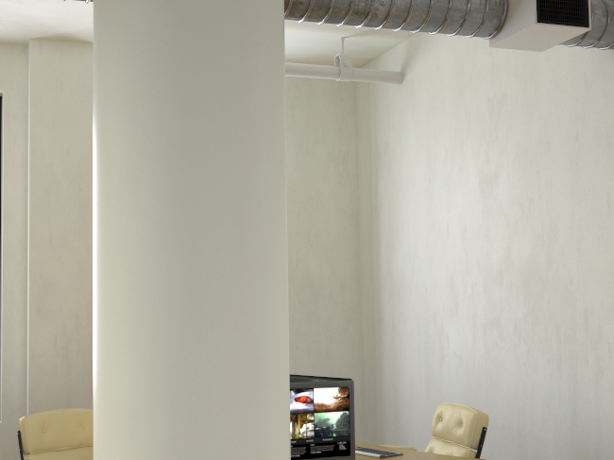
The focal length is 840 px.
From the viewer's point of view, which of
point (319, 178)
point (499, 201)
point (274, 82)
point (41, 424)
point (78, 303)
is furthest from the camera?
point (319, 178)

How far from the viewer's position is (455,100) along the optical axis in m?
7.85

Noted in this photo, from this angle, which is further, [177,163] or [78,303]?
[78,303]

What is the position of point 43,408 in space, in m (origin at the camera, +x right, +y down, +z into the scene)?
(-2.54, 1.73, 7.82)

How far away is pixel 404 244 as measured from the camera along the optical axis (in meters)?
8.63

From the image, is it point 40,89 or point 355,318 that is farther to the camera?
point 355,318

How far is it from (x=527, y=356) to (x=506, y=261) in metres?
0.80

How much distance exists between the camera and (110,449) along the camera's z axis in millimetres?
1995

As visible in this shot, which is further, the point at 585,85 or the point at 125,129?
the point at 585,85

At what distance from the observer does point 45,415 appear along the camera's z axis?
18.6 feet

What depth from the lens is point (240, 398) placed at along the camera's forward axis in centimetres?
199

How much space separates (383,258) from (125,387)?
7144mm

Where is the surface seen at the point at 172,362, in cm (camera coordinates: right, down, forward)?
(-32, 31, 195)

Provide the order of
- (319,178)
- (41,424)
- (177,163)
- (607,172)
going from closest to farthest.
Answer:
(177,163)
(41,424)
(607,172)
(319,178)

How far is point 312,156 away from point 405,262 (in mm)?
1694

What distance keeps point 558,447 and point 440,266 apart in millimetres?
2097

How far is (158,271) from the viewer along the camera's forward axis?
1.97 metres

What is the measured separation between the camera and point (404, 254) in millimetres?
8623

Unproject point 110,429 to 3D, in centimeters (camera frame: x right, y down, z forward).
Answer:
(-48, 49, 200)

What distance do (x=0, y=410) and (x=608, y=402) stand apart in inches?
217

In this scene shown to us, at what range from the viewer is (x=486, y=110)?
743cm

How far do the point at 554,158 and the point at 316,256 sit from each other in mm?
3344

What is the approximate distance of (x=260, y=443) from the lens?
2.01m
